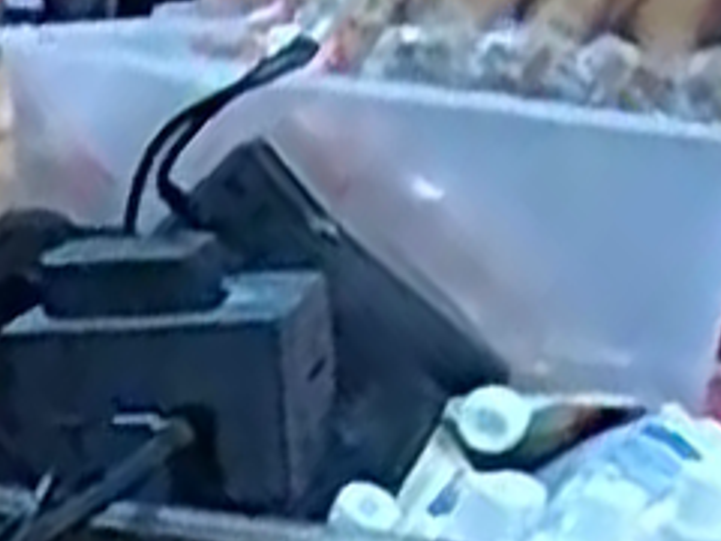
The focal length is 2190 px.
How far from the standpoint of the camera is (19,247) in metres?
0.569

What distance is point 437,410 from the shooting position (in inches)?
25.13

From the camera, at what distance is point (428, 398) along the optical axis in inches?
25.24

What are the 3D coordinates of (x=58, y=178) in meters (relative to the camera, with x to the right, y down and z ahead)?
(-0.116, -0.035, 0.841)

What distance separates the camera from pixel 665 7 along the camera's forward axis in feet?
3.720

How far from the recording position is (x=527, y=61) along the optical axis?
938 mm

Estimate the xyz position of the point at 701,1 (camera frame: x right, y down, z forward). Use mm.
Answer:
(174, -138, 1120)

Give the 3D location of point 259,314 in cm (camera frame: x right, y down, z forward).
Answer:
(-2.6, 1.1, 56.8)

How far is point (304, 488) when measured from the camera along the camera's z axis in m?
0.534

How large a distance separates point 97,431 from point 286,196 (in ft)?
0.501

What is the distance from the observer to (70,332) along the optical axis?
21.63 inches

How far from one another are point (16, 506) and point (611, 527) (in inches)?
5.45

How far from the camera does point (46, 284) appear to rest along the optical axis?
1.831ft

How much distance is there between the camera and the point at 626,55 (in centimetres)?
91.2
